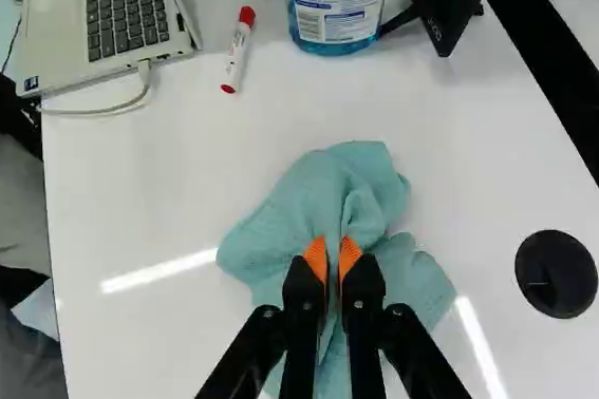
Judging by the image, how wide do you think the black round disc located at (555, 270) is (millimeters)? 91 millimeters
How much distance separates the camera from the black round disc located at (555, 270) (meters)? 0.261 meters
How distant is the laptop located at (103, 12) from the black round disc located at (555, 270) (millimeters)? 611 millimeters
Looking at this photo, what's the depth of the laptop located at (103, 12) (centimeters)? 30.5 centimeters
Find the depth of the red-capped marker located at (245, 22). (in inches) 12.4 inches
